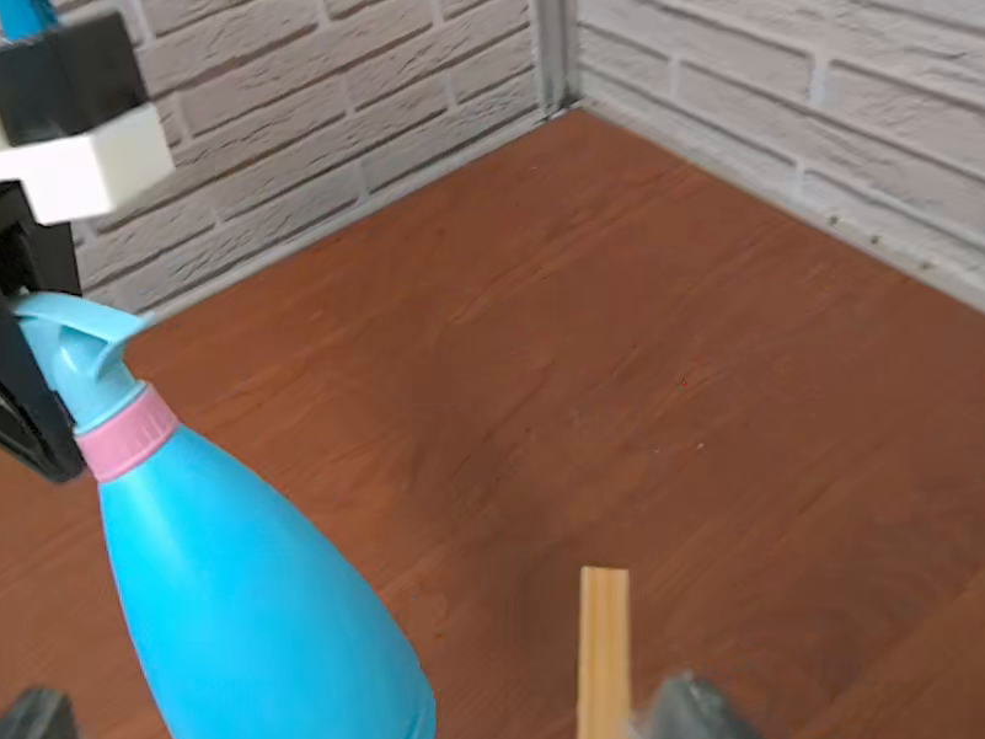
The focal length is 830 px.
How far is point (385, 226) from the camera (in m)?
0.781
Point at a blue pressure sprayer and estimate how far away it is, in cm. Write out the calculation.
Location: (268, 641)
Edge pixels: (123, 609), (305, 518)
Size in the image = sqrt((305 - 123)**2 + (609 - 518)**2) = 203 px
True size ~ 6.3 cm
Depth = focal length * true size / size in the image = 830 * 6.3 / 203 = 25.8 cm
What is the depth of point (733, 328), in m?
0.594
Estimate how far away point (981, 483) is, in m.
0.469
